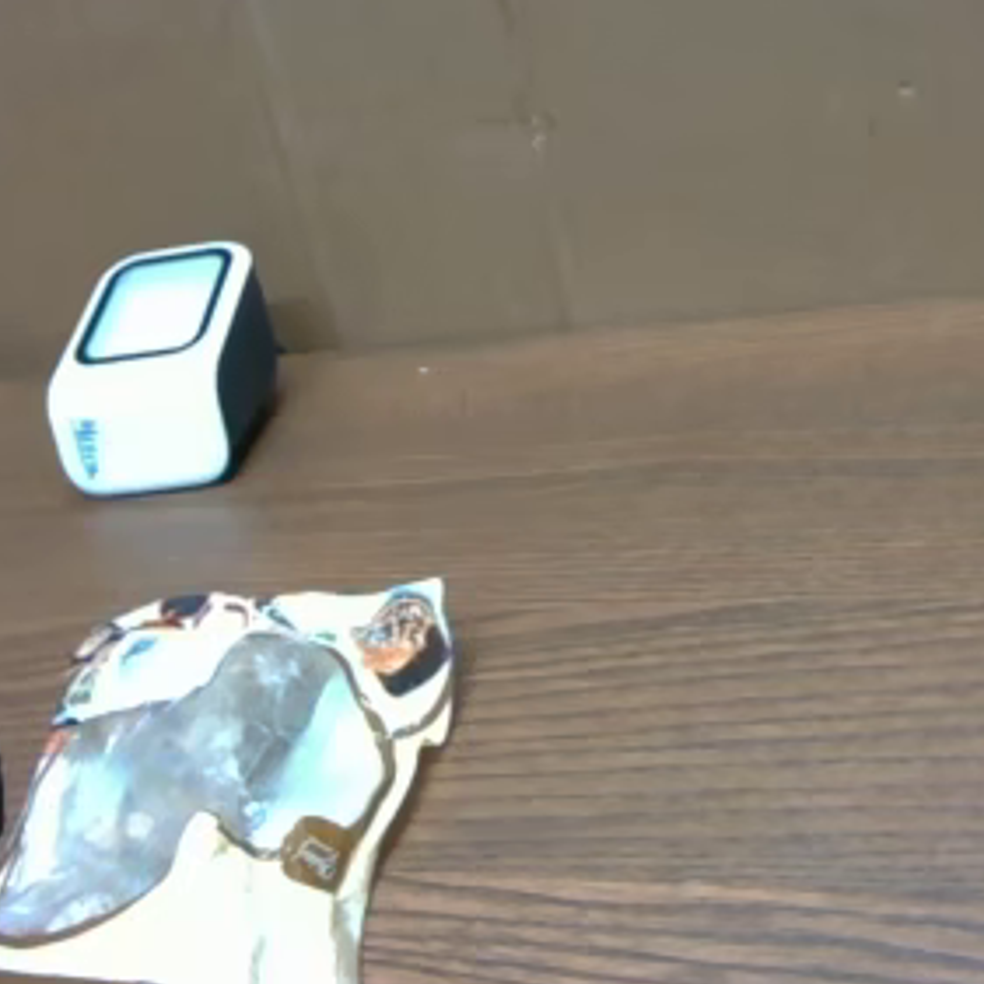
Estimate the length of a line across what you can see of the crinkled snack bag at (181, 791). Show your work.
Physical size ≈ 12.1 cm
Edges: (29, 791), (407, 791)
Size in pixels = 407 - 29 = 378 px
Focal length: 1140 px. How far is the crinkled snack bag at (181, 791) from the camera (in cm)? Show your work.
Distance = focal length · physical size / size in pixels = 1140 · 12.1 / 378 = 36.5 cm
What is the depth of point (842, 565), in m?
0.416
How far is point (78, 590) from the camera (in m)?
0.497
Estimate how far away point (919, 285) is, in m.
0.613
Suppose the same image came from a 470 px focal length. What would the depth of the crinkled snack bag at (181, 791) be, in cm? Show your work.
Distance = focal length · physical size / size in pixels = 470 · 12.1 / 378 = 15.0 cm
